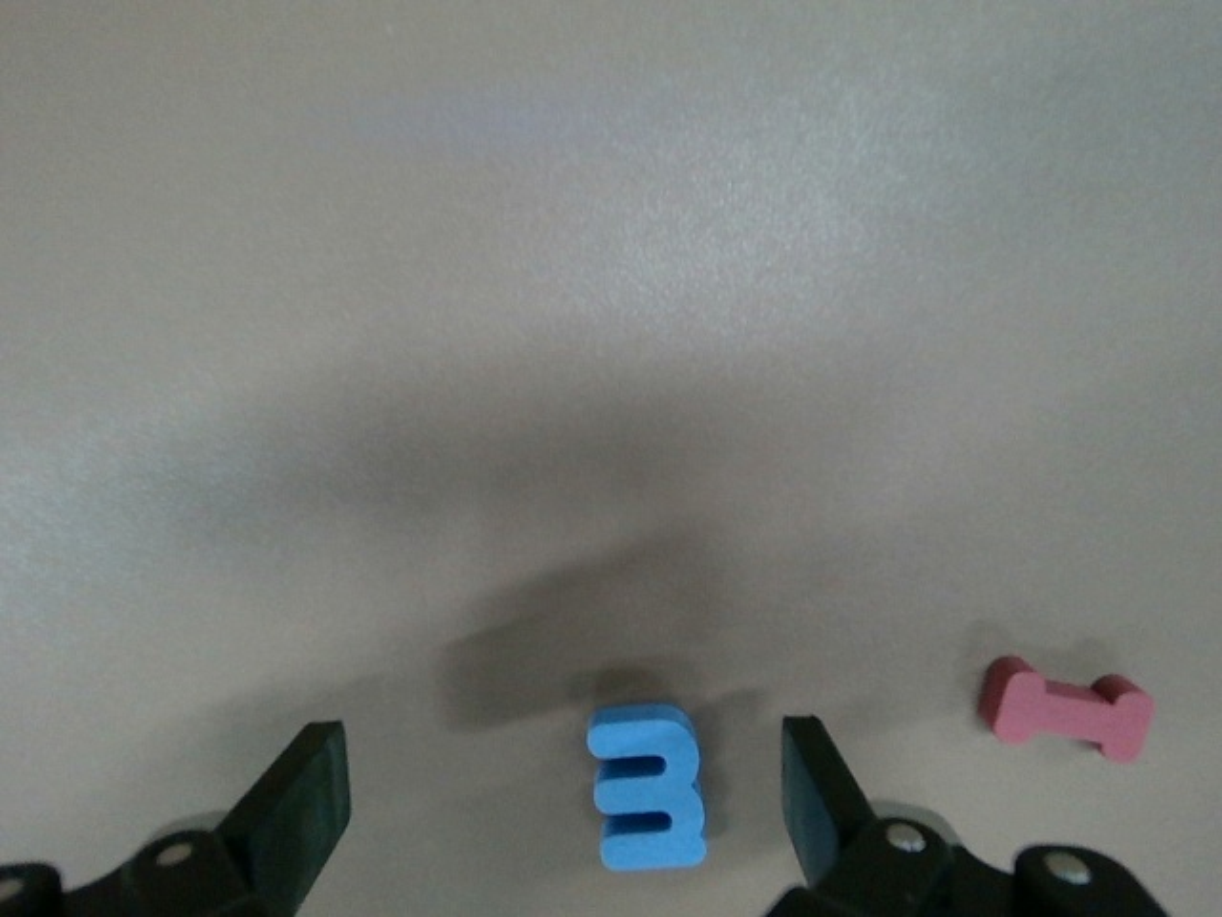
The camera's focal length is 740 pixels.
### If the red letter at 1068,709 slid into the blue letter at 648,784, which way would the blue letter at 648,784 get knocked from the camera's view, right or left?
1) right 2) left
2)

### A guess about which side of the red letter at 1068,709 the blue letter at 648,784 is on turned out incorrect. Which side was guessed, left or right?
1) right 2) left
1)

